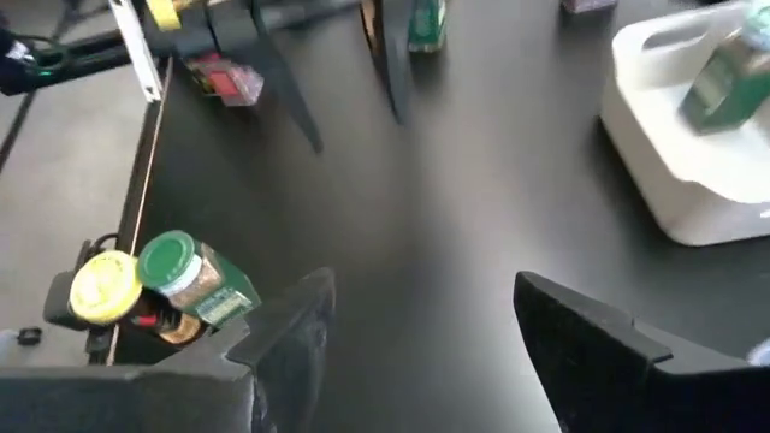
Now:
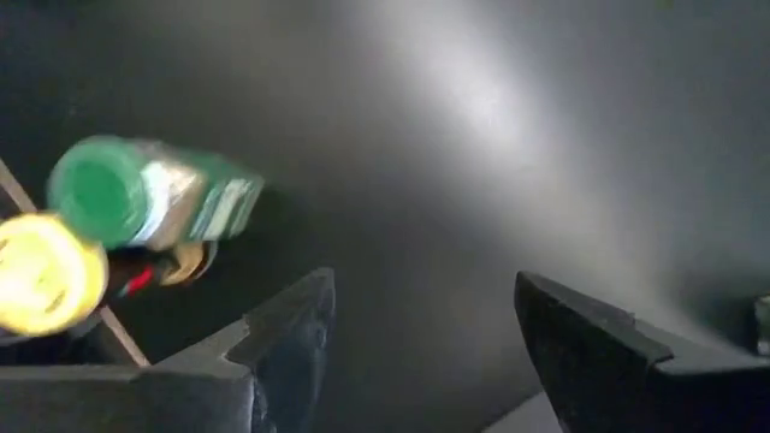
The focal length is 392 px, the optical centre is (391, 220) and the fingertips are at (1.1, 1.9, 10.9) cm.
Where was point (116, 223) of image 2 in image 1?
[160, 274]
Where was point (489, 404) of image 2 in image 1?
out of view
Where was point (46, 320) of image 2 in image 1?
[88, 311]
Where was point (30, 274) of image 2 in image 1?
[97, 284]
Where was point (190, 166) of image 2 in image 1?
[220, 268]
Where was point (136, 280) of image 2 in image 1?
[144, 319]
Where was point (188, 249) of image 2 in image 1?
[189, 319]
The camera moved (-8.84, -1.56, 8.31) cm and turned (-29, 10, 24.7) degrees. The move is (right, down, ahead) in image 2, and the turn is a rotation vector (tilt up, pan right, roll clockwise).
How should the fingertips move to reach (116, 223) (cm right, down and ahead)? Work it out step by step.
Match in image 1: (160, 274)
Lens distortion: small
With the camera's turn undone = (160, 274) rotated by (29, -10, -24.7) degrees = (66, 192)
Disparity in x = 66 - 116 = -50 px
Pixels from centre = 66 - 391 = -325 px
Depth = (focal length × move right - pixels from centre × move ahead) / disparity = (392 × (-8.84) - (-325) × 8.31) / (-50) = (-3465.28 - (-2700.75)) / (-50) = -764.53 / (-50) = 15.3 cm
Right of the camera ≈ -10.9 cm
Down from the camera ≈ 0.1 cm
From the fingertips = (right, down, depth) - fingertips = (-10.9, 0.1, 15.3) - (1.1, 1.9, 10.9) = (-12.0, -1.8, 4.4) cm
If I closed now, would that point be between the fingertips? no
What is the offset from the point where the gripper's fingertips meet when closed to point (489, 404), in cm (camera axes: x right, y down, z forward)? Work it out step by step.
Match in image 1: out of view, so can't triangulate
Depth ≈ 25.4 cm
Right of the camera ≈ 6.3 cm
Down from the camera ≈ 12.1 cm
From the fingertips = (right, down, depth) - fingertips = (6.3, 12.1, 25.4) - (1.1, 1.9, 10.9) = (5.2, 10.2, 14.5) cm
If I closed now, would that point be between the fingertips? no
